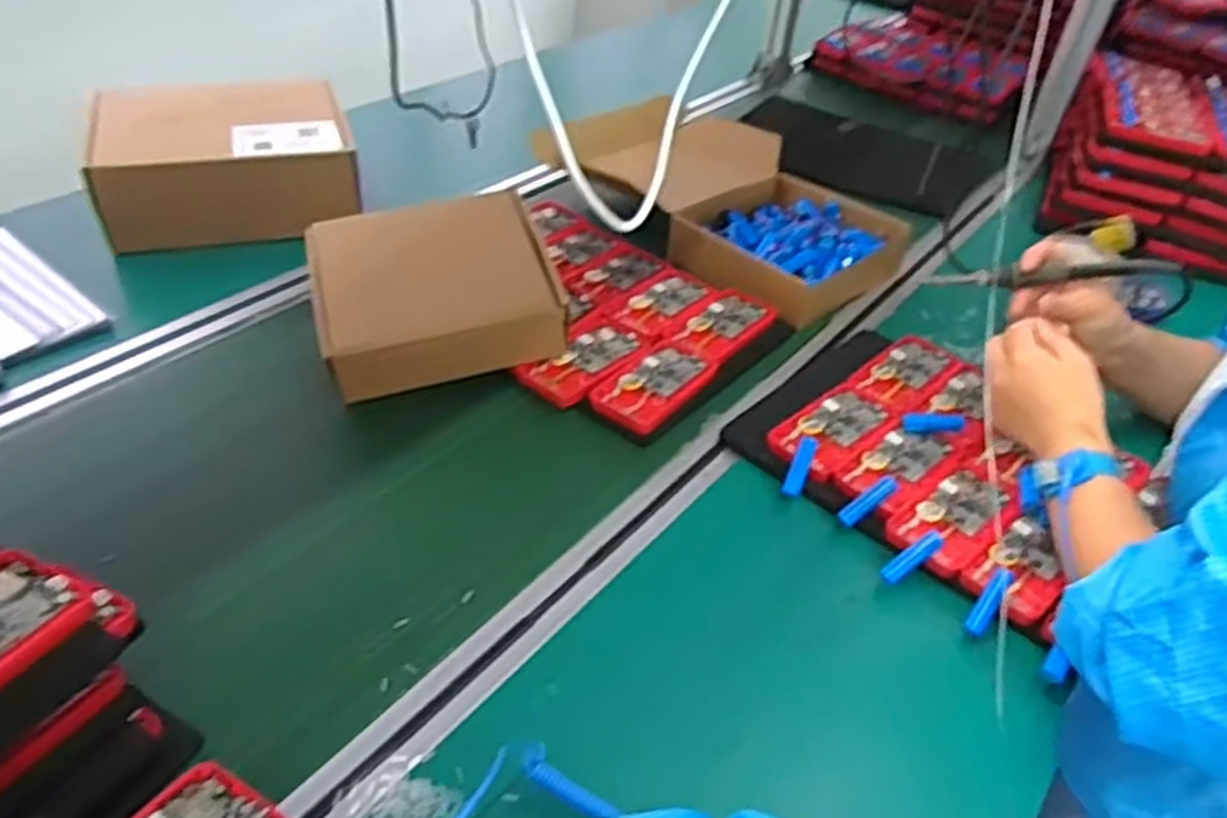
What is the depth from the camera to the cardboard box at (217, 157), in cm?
96.5
